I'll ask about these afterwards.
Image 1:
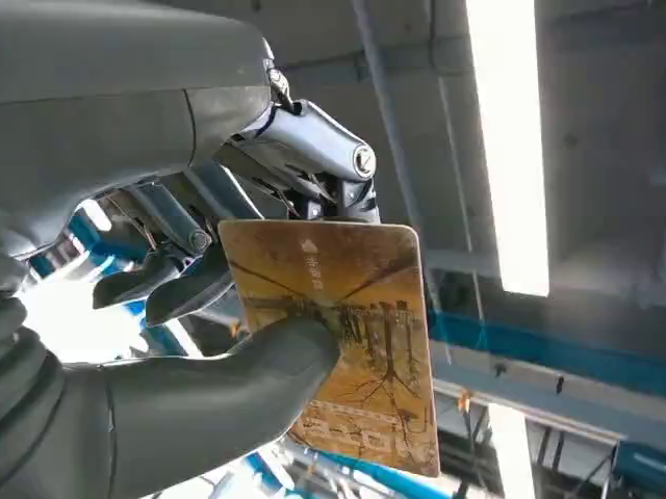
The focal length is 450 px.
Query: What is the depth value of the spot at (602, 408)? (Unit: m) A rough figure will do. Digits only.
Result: 2.1
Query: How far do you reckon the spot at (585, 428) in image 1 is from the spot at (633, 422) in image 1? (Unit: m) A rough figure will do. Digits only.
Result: 0.2
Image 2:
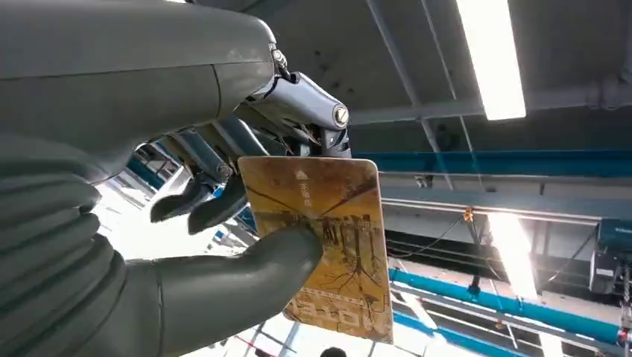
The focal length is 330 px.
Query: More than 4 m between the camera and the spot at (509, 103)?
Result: No.
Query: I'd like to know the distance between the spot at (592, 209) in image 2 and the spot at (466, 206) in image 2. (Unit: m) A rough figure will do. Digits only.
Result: 0.7
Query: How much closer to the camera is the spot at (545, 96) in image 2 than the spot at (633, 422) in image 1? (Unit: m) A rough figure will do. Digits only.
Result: 0.4
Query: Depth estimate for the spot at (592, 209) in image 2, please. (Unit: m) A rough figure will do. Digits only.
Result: 1.8
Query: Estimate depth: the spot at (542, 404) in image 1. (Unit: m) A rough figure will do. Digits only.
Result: 2.2
